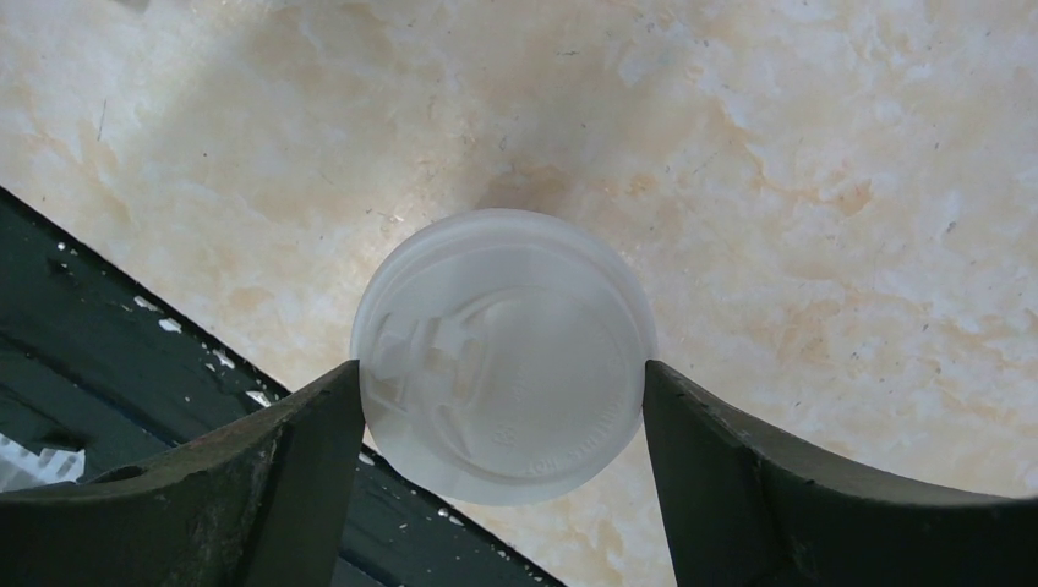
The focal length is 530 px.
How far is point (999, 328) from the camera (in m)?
0.295
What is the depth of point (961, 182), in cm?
27.3
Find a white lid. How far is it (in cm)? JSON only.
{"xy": [502, 341], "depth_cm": 14.0}
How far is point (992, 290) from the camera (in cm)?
28.9
